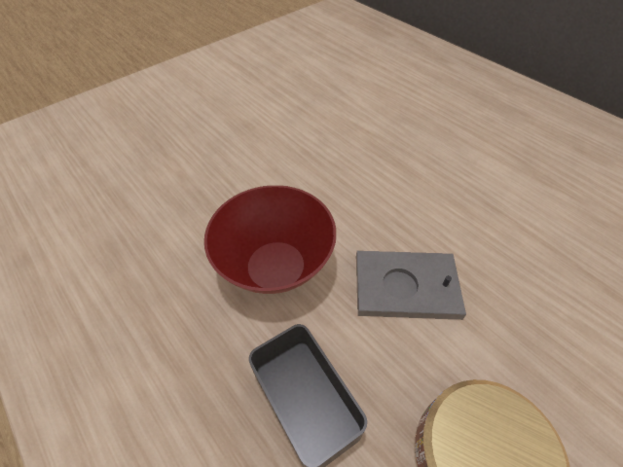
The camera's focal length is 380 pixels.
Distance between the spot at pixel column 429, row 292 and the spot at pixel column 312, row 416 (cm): 13.6 centimeters
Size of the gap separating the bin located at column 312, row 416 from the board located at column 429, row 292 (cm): 4.8 centimeters
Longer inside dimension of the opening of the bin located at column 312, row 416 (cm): 8.0 centimeters
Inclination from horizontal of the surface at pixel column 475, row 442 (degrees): 0°
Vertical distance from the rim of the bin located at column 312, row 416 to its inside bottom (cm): 3.1 centimeters
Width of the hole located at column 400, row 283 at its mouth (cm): 3.0 centimeters
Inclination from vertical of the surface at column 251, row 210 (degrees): 27°
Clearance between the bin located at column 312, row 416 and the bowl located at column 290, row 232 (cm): 2.6 centimeters
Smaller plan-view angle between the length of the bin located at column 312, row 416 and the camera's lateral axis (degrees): 58°
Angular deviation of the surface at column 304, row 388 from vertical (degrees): 90°
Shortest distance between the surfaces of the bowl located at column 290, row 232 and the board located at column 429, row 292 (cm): 3.5 centimeters
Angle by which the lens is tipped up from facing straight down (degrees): 37°
